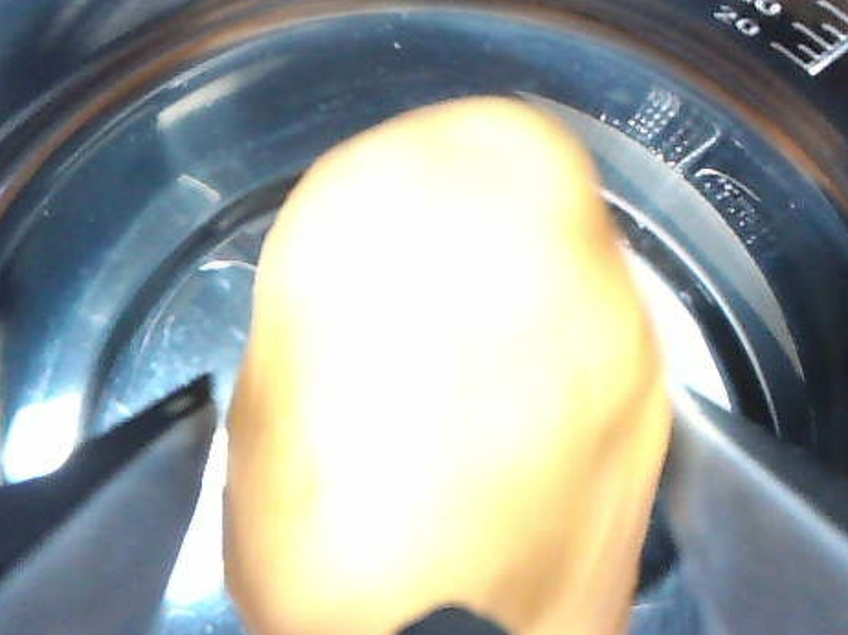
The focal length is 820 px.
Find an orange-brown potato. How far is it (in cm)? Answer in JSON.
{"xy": [435, 331], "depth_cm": 9.2}
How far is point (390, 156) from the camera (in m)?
0.102
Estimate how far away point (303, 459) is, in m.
0.089
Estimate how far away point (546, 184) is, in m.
0.102
